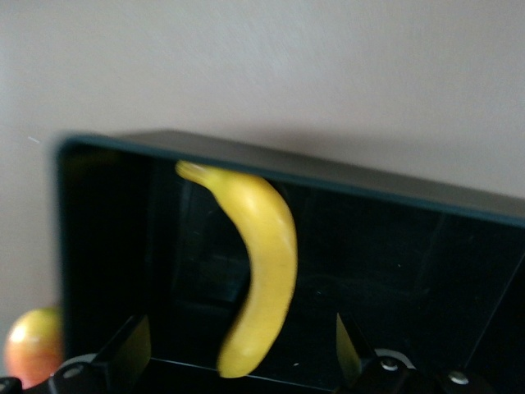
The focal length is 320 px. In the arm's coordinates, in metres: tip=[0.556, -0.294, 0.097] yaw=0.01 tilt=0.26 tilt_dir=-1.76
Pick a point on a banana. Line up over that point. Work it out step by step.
Banana: pixel (256, 208)
Going straight down, the gripper lands at: (255, 256)
Gap right in the picture ~ 0.002 m
Gap up in the picture ~ 0.036 m
Picture right, in the arm's axes = (cos(yaw), sin(yaw)) = (cos(0.01), sin(0.01)) = (1.000, 0.010)
Picture up, in the arm's axes = (-sin(yaw), cos(yaw)) = (-0.010, 1.000)
Move = gap right * picture right + gap up * picture up = 0.002 * (1.000, 0.010) + 0.036 * (-0.010, 1.000) = (0.002, 0.036) m
New position = tip + move = (0.556, -0.294) + (0.002, 0.036) = (0.558, -0.258) m
Length of the move = sqrt(0.002**2 + 0.036**2) = 0.036 m
Lined up to begin with (within 0.02 m)? 0.036 >= 0.02, so no
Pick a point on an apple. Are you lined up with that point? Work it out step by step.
Apple: pixel (34, 350)
Going straight down, the gripper lands at: (255, 256)
Gap right in the picture ~ -0.182 m
Gap up in the picture ~ -0.082 m
Picture right, in the arm's axes = (cos(yaw), sin(yaw)) = (cos(0.01), sin(0.01)) = (1.000, 0.010)
Picture up, in the arm's axes = (-sin(yaw), cos(yaw)) = (-0.010, 1.000)
Move = gap right * picture right + gap up * picture up = -0.182 * (1.000, 0.010) + (-0.082) * (-0.010, 1.000) = (-0.181, -0.084) m
New position = tip + move = (0.556, -0.294) + (-0.181, -0.084) = (0.375, -0.378) m
Length of the move = sqrt((-0.181)**2 + (-0.084)**2) = 0.200 m
Lined up (within 0.02 m)? 0.200 >= 0.02, so no
